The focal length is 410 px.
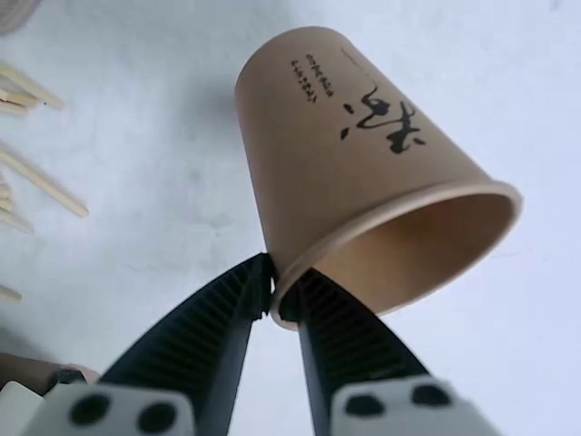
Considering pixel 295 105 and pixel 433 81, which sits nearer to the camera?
pixel 295 105

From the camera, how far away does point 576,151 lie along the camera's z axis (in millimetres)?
249

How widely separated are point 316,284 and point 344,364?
0.107ft

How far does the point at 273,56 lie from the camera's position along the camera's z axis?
151 mm

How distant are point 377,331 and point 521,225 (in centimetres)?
21.0

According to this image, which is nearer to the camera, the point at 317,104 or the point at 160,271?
the point at 317,104

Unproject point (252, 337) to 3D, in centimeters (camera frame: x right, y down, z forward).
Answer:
(-2.1, 8.0, 26.5)

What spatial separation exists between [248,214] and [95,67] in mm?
107

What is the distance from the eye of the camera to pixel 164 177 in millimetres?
226

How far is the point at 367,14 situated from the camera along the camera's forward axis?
210 mm

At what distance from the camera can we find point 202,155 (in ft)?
0.734

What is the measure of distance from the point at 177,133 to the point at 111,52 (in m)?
0.048

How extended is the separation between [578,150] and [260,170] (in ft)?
0.710

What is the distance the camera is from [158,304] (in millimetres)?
253

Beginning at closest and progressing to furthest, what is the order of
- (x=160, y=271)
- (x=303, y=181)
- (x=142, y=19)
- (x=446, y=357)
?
(x=303, y=181) < (x=142, y=19) < (x=160, y=271) < (x=446, y=357)

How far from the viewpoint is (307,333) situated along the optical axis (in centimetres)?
10.1

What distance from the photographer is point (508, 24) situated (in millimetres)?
220

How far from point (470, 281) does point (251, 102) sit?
0.668 feet

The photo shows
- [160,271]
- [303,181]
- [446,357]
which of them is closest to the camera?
[303,181]

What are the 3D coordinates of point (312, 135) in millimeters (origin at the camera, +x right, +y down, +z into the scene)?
(8, -23, 122)

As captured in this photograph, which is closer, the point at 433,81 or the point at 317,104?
the point at 317,104

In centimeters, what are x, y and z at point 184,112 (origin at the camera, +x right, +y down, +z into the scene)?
(-5.2, -5.2, 21.5)

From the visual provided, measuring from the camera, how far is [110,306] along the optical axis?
0.819 ft
